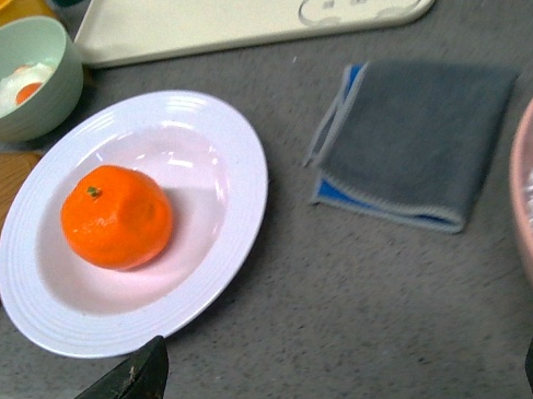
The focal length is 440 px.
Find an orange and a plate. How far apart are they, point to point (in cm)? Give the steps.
Orange: at (117, 212), depth ≈ 29.1 cm
Plate: at (78, 309), depth ≈ 30.0 cm
Gap across the image ≈ 7.4 cm
Depth gap = 30.0 - 29.1 = 0.9 cm
Straight-line distance = sqrt(gap across the image^2 + depth gap^2) = sqrt(7.4^2 + 0.9^2) = 7.5 cm
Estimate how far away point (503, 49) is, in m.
0.348
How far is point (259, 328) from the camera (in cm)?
29.5
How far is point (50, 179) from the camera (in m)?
0.360
